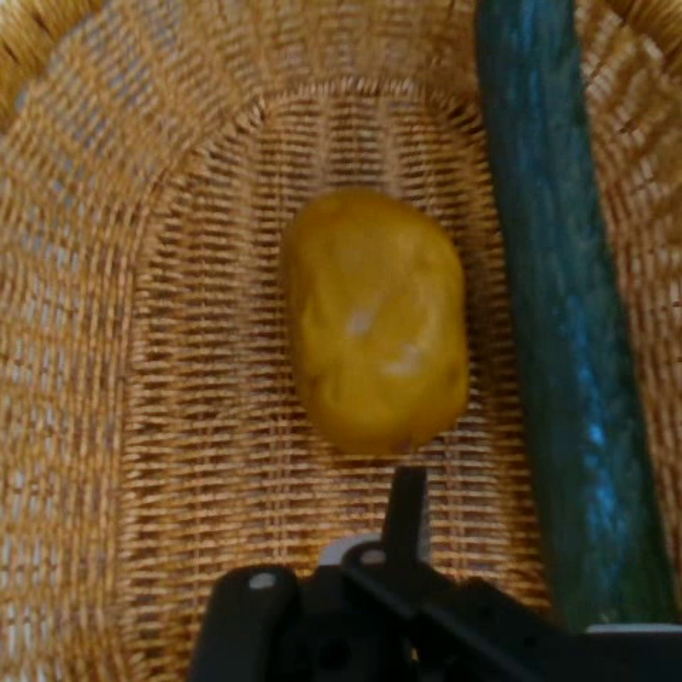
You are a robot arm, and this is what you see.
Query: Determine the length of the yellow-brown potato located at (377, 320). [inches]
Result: Somewhere around 3.6 in.
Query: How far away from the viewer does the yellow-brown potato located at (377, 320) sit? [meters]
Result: The depth is 0.267 m.
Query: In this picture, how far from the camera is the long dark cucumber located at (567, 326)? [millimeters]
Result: 270 mm or so.
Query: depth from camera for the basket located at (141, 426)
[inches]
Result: It's 12.0 in away.
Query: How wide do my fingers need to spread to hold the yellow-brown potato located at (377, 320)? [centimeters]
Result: It's about 5.6 cm across.
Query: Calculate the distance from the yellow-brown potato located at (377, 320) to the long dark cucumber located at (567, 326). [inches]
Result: Close to 2.4 in.
